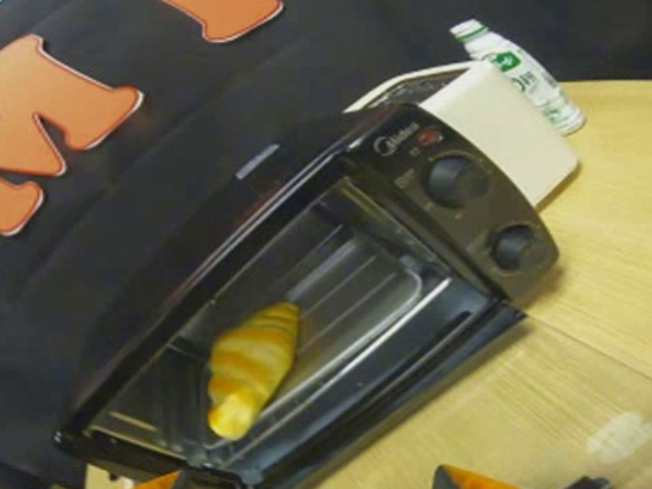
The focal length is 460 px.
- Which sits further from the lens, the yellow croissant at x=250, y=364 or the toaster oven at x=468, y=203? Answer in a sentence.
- The yellow croissant is the more distant one.
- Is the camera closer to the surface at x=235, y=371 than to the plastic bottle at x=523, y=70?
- yes
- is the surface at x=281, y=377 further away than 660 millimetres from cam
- no
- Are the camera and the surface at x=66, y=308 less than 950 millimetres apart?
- yes
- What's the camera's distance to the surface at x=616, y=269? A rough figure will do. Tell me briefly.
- Somewhere near 265 millimetres.
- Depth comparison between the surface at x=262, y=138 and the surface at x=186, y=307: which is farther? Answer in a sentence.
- The surface at x=262, y=138 is further away.
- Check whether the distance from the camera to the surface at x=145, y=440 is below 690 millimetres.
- yes
